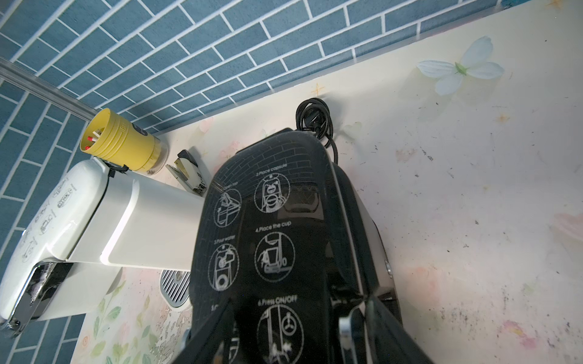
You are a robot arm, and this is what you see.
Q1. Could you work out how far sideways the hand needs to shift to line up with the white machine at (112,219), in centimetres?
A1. left 22.0 centimeters

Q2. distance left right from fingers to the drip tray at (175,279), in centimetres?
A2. left 24.1 centimeters

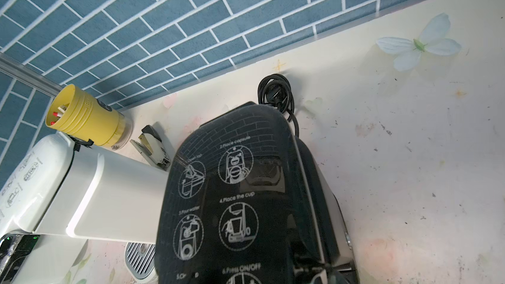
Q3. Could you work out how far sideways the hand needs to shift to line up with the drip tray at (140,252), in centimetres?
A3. left 24.2 centimeters

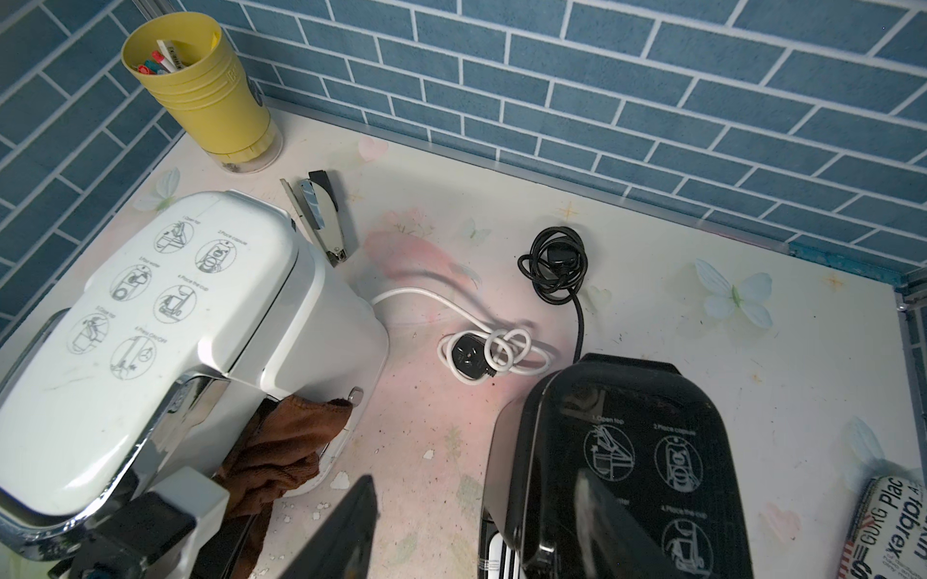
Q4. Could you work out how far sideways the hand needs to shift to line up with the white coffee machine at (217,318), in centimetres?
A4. left 14.6 centimeters

